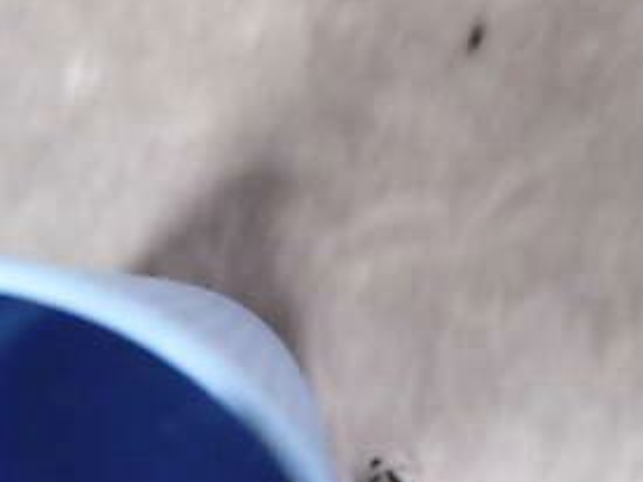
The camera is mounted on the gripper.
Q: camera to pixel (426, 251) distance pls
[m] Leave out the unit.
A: 0.191
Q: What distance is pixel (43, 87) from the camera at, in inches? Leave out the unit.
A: 8.0
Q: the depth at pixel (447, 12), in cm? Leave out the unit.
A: 18.6
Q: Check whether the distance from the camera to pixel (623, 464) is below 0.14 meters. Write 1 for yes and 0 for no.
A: 0
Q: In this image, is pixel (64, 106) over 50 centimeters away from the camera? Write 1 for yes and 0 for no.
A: 0
